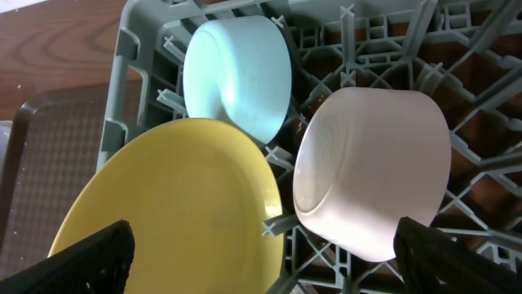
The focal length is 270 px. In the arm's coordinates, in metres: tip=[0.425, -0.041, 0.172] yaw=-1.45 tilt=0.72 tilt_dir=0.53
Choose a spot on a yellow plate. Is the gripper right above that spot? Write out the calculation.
Yellow plate: pixel (196, 250)
Where the gripper would land: (302, 226)
Error right in the image ≈ -0.083 m
Error up in the image ≈ -0.020 m
Image right, in the arm's axes = (cos(yaw), sin(yaw)) = (cos(-1.45), sin(-1.45)) = (0.121, -0.993)
Image up, in the arm's axes = (-sin(yaw), cos(yaw)) = (0.993, 0.121)
Move = error right × image right + error up × image up = -0.083 × (0.121, -0.993) + (-0.020) × (0.993, 0.121) = (-0.030, 0.080) m
Goal = tip + move = (0.425, -0.041) + (-0.030, 0.080) = (0.395, 0.039) m
Length of the move = √((-0.030)² + 0.080²) = 0.085 m
Lined up (within 0.02 m)? 0.085 ≥ 0.02, so no
